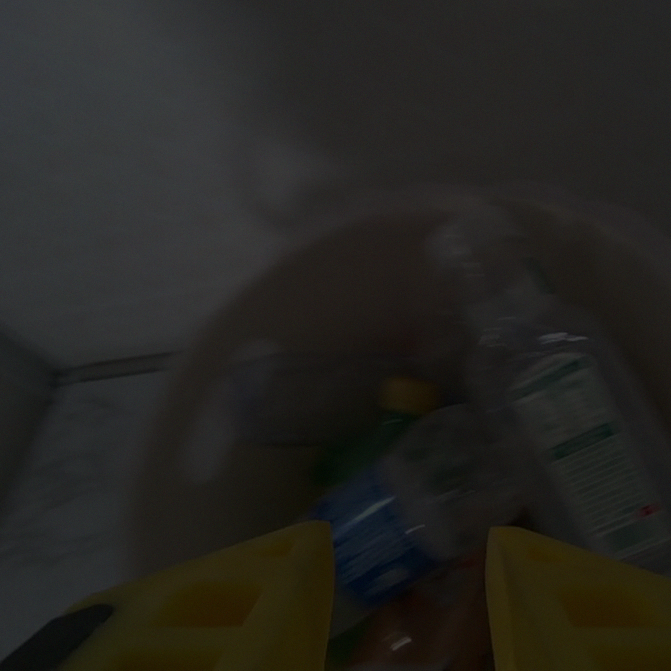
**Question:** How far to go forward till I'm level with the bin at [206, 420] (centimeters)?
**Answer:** 18.2 centimeters.

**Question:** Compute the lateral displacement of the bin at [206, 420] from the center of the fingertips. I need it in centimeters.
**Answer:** Left 11.2 centimeters.

